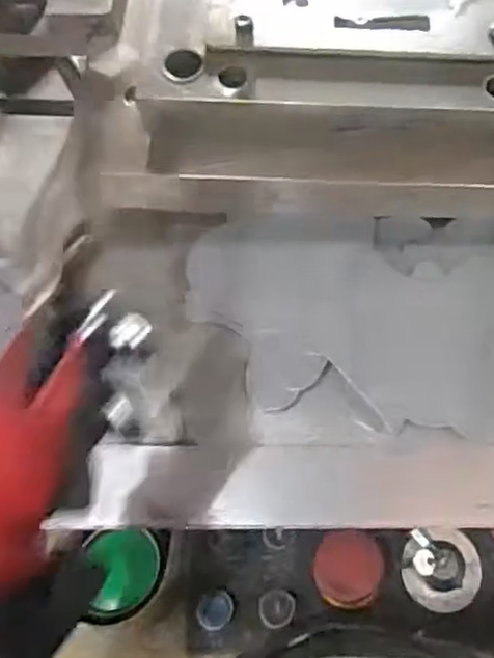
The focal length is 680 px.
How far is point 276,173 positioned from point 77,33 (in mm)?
197

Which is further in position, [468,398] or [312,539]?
[312,539]

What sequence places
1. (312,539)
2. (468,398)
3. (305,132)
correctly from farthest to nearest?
(312,539) > (468,398) > (305,132)

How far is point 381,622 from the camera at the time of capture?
0.58m

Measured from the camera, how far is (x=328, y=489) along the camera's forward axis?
1.877ft

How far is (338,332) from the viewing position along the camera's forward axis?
577 mm

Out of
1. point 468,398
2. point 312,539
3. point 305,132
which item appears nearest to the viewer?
point 305,132

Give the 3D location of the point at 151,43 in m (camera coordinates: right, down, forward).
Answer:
(-0.065, -0.202, 0.478)

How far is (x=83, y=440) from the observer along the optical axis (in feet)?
1.30

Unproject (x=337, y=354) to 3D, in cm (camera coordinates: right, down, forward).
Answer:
(7.9, 1.9, 57.4)

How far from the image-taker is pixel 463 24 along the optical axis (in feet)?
1.48

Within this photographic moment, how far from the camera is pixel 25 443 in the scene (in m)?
0.37

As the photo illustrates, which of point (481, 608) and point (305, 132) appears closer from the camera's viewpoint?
point (305, 132)

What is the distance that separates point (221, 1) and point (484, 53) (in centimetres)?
19.2

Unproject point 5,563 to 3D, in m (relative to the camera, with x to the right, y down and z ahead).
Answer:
(-0.112, 0.110, 0.370)

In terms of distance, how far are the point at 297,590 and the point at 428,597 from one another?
0.11 meters

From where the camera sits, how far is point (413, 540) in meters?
0.60

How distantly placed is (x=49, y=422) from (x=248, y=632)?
12.57 inches

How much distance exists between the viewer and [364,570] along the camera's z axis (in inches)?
23.52

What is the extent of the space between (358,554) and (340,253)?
260 millimetres

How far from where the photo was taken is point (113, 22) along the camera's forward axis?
539mm

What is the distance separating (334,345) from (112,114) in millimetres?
251

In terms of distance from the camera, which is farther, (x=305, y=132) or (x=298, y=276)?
(x=298, y=276)
